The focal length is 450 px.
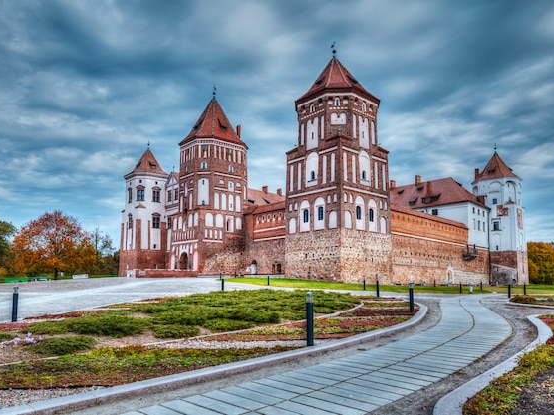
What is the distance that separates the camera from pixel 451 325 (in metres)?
11.4

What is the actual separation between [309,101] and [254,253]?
1937 cm

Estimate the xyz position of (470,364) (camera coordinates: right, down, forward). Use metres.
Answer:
(2.96, 2.40, 6.99)

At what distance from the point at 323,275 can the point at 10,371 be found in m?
35.9

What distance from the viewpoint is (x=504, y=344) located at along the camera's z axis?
8820mm

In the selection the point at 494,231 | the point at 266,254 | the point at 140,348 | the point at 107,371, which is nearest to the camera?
the point at 107,371

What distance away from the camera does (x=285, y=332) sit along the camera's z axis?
10.1 meters

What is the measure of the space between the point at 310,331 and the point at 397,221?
140 feet

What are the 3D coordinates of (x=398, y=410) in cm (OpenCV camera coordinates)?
(126, 211, 475)

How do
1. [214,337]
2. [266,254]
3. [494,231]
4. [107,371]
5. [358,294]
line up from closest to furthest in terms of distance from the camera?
[107,371]
[214,337]
[358,294]
[266,254]
[494,231]

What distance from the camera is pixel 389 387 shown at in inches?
220

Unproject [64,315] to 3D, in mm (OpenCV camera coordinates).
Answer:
(-5790, 2956, 12283)

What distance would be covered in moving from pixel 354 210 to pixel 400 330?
1262 inches

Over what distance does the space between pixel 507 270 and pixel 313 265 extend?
38924mm

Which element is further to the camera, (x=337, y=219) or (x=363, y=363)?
(x=337, y=219)

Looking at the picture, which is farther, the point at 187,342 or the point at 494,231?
the point at 494,231

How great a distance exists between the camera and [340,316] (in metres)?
13.0

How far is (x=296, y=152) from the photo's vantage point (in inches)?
1820

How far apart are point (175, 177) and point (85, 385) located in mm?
57335

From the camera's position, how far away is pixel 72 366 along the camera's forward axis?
6461 mm

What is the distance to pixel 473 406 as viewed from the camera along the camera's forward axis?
14.7 feet

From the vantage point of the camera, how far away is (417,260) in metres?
51.7

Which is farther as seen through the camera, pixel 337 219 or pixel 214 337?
pixel 337 219
